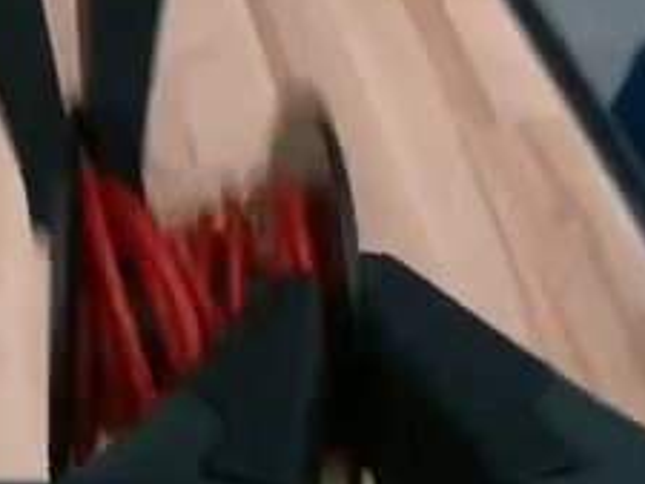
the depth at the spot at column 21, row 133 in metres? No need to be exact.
Approx. 0.13 m
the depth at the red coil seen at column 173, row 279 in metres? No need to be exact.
Approx. 0.12 m
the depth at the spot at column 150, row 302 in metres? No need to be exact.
Approx. 0.12 m
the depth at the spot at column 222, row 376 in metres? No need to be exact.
Approx. 0.07 m
